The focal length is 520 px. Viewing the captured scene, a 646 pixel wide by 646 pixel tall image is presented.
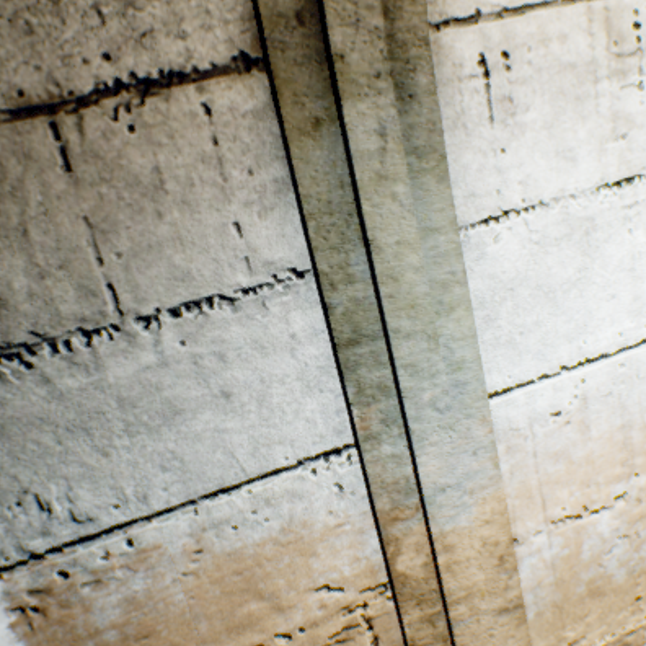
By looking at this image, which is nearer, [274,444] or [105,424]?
[105,424]

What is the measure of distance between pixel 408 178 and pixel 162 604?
2.81 feet

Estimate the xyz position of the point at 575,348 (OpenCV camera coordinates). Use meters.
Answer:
(0.50, 0.05, 1.06)

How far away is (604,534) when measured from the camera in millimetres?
1181

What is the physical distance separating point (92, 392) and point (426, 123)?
69 cm

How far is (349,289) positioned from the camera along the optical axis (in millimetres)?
873

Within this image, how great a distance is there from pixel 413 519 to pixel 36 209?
2.73 ft

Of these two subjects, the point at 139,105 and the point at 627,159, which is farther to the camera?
the point at 627,159

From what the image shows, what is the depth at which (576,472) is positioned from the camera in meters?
1.13

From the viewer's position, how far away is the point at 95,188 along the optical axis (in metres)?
0.77

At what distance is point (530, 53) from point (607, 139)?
23cm

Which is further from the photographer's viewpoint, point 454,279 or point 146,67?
point 454,279

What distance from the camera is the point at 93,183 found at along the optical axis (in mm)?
765

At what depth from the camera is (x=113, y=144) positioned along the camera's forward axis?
759 mm

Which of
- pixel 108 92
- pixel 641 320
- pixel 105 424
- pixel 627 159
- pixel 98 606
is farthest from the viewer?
pixel 641 320

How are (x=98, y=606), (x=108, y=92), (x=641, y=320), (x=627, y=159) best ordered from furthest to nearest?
(x=641, y=320), (x=627, y=159), (x=98, y=606), (x=108, y=92)

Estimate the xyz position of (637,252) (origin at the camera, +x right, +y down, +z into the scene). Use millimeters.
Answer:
(626, -143, 1060)

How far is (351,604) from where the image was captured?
3.41 ft

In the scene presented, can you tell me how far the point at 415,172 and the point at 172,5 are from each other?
439mm

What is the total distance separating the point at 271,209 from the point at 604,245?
66 centimetres

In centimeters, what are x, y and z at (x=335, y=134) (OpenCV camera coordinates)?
(2, -29, 81)

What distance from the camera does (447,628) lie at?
1064mm

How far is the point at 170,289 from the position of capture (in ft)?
2.73
